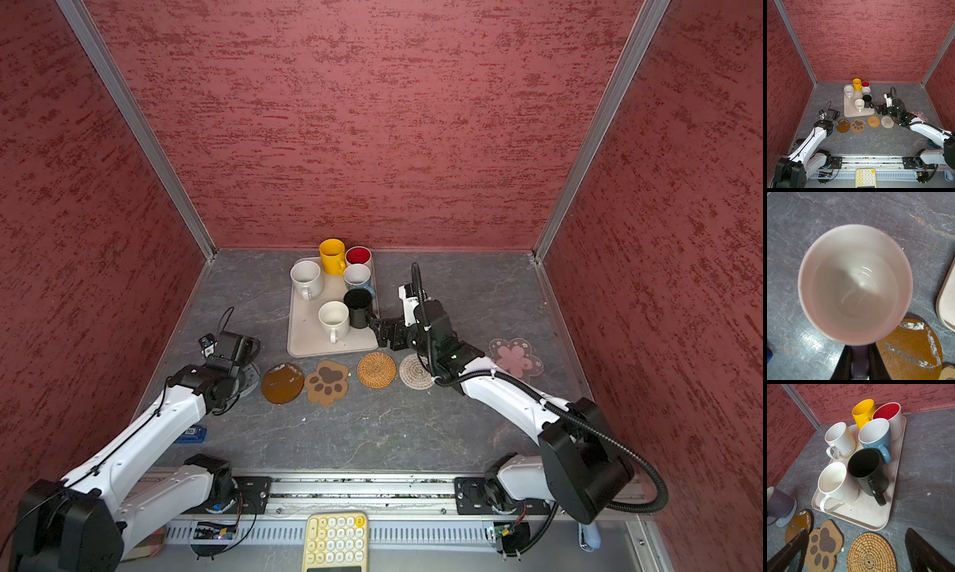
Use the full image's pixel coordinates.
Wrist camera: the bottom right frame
Q: What's the sideways correction so the jaws line up with the lilac mug at <774, 502>?
A: Close to 26.2 cm to the left.
Q: How deep is the grey woven coaster at <788, 517> relative to the fingertips, in the gripper's pointing direction?
A: 23.0 cm from the fingertips.
Q: In order to align with the grey woven coaster at <788, 517>, should the arm translate left or right?
A: I'd say left.
Q: How far does the camera sit from the lilac mug at <774, 502>?
A: The depth is 34.8 cm.
